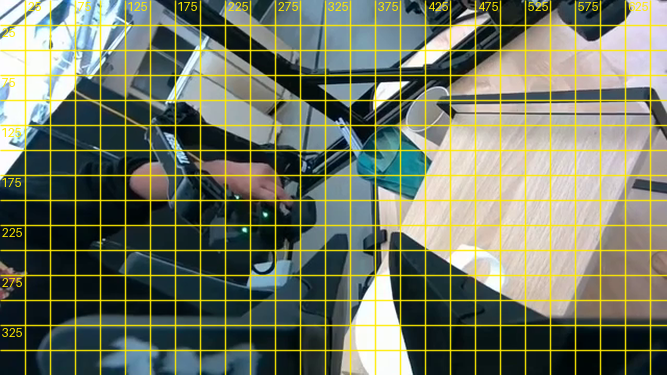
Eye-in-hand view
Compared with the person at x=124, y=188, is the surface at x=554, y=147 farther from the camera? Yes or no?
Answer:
no
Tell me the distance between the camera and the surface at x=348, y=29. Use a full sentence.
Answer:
Along the camera's viewing axis, the surface at x=348, y=29 is 347.7 centimeters out.
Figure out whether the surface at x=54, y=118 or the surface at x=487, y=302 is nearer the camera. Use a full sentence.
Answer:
The nearer to the camera, of the surface at x=487, y=302 and the surface at x=54, y=118, is the surface at x=487, y=302.
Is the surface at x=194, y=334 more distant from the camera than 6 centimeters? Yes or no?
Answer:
no
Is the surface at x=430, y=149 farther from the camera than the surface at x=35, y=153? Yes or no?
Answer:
no
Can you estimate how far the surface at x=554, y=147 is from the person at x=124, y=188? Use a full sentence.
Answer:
The straight-line distance between the person at x=124, y=188 and the surface at x=554, y=147 is 56.3 centimeters.
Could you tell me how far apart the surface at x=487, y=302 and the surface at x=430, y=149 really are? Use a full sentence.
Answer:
distance from the surface at x=487, y=302 to the surface at x=430, y=149 is roughly 60.6 centimeters
